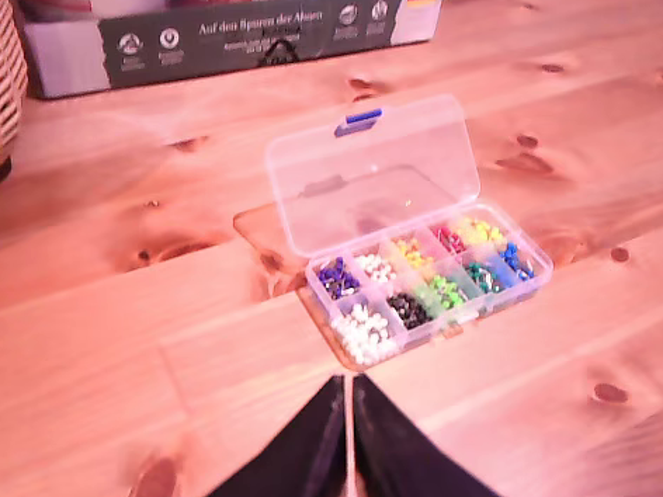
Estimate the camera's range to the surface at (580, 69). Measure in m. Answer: 0.528
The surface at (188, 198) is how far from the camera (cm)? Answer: 38.0
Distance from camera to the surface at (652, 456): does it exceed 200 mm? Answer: Yes.
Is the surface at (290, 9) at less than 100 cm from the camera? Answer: Yes.
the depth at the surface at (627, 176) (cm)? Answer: 44.1
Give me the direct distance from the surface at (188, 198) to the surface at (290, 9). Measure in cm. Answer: 16.6
